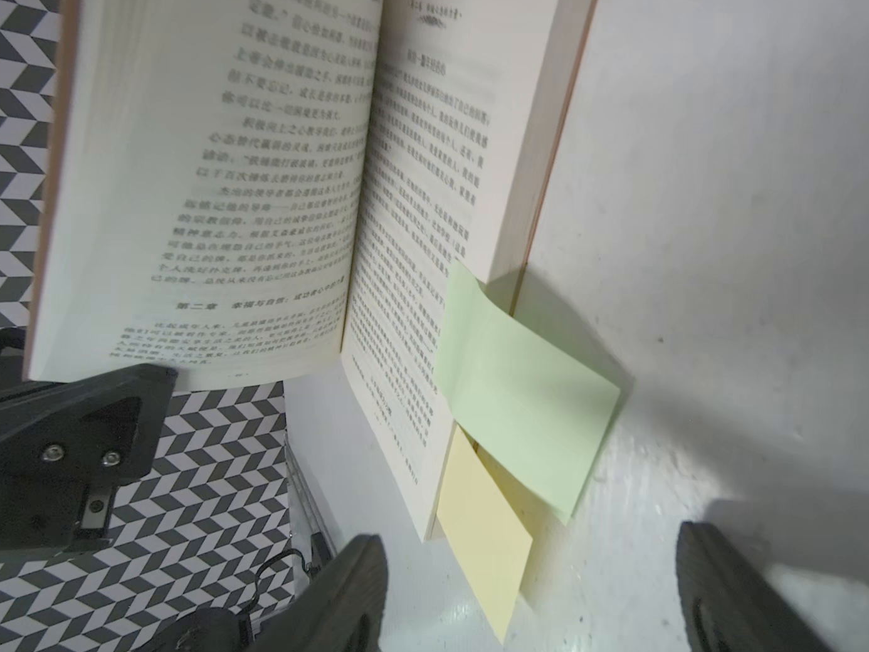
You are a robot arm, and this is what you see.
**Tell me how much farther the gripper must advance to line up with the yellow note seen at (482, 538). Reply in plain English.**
The forward offset of the yellow note seen at (482, 538) from the gripper's fingertips along the approach axis is 43 millimeters.

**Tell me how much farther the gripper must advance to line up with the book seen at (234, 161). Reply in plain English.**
The forward offset of the book seen at (234, 161) from the gripper's fingertips along the approach axis is 95 millimeters.

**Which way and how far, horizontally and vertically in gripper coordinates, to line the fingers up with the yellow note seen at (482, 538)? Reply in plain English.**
The in-plane displacement from the gripper axis to the yellow note seen at (482, 538) amounts to 5 millimeters to the left and 59 millimeters down.

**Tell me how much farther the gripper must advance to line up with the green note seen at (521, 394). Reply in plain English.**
The forward offset of the green note seen at (521, 394) from the gripper's fingertips along the approach axis is 45 millimeters.

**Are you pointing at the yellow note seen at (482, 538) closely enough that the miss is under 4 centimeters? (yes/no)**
No

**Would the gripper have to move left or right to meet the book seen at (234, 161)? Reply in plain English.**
With the gripper as reference, the book seen at (234, 161) sits to the left.

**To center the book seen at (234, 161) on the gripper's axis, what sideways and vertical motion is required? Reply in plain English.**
In the tool frame, pointing the fingers straight at the book seen at (234, 161) calls for a shift of 95 millimeters to the left and 62 millimeters up.

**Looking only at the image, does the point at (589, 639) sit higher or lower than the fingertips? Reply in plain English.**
In the image, the point at (589, 639) appears lower than the fingertips.

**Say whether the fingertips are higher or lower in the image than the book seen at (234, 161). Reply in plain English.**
In the image, the fingertips appear lower than the book seen at (234, 161).

